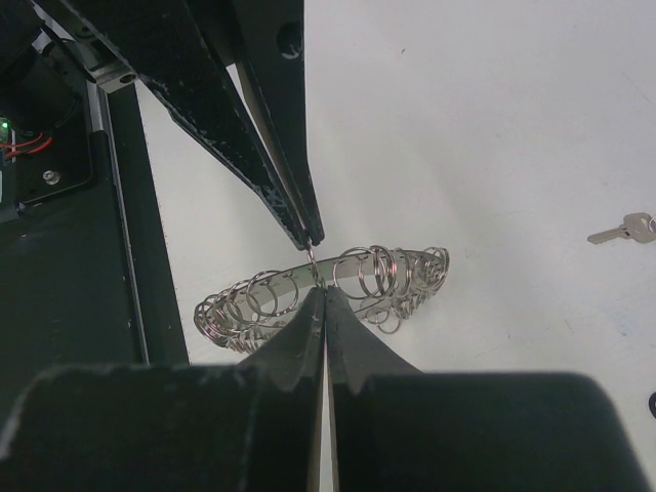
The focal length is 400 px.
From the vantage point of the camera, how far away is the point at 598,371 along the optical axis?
0.269 metres

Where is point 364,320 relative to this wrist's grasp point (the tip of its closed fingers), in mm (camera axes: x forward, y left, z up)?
(147, -27, -34)

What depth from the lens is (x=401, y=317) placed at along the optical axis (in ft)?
0.956

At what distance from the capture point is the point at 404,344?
28.7cm

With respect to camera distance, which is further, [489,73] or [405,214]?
[489,73]

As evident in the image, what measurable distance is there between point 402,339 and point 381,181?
0.443ft

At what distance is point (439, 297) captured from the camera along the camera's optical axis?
299 millimetres

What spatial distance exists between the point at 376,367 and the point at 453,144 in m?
0.314

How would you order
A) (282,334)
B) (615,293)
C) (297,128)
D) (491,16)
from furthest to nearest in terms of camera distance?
(491,16)
(615,293)
(297,128)
(282,334)

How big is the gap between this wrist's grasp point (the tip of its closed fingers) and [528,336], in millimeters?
200

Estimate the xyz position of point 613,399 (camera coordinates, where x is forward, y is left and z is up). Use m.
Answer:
(0.262, -0.188, -0.098)

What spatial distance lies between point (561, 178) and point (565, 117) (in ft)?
0.217

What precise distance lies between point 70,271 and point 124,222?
0.058 meters

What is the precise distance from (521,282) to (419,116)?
17.4cm

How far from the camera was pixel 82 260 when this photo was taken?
0.334 metres

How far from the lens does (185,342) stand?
1.000ft

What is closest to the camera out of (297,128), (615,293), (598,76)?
(297,128)

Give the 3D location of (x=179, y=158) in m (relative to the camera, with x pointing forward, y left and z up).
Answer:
(0.373, 0.140, 0.087)

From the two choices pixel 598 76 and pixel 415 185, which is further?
pixel 598 76

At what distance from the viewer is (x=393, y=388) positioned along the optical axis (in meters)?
0.032

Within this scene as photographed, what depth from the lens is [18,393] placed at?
29.3 centimetres

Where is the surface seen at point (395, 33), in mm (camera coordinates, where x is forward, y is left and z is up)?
(414, -69, 227)

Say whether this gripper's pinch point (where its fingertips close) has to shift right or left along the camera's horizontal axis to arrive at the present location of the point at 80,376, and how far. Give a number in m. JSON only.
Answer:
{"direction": "left", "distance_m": 0.020}

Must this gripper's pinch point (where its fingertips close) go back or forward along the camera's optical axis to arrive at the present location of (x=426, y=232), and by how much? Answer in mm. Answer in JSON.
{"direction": "forward", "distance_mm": 172}

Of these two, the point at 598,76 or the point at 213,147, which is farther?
the point at 598,76

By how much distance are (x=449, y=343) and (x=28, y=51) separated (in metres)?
0.416

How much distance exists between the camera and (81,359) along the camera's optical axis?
0.301 m
